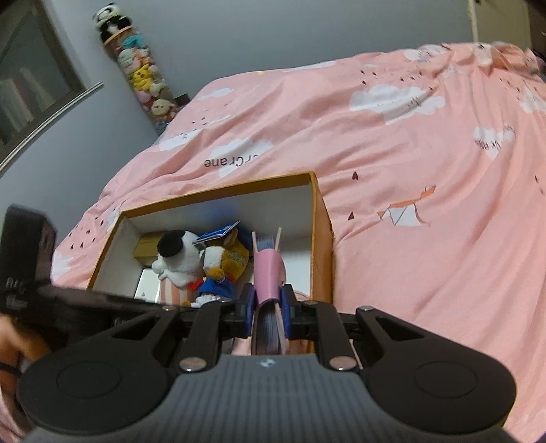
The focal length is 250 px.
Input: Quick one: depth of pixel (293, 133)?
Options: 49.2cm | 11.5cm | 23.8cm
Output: 49.2cm
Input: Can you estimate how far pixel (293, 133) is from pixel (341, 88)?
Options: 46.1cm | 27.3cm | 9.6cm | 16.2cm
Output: 16.2cm
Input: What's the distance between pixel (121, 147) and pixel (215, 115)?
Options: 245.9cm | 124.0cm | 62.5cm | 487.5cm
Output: 124.0cm
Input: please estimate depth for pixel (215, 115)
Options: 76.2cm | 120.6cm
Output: 76.2cm
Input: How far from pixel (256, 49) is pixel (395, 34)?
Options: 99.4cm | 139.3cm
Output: 99.4cm
